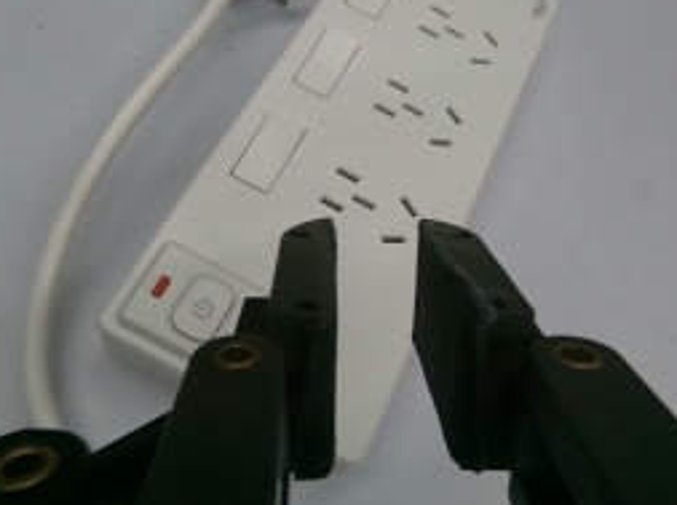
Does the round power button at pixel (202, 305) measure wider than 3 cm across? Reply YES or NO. NO.
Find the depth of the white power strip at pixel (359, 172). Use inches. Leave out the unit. 7.8
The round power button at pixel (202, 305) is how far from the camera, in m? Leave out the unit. 0.168
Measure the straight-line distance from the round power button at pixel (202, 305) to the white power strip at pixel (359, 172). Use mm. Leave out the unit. 71
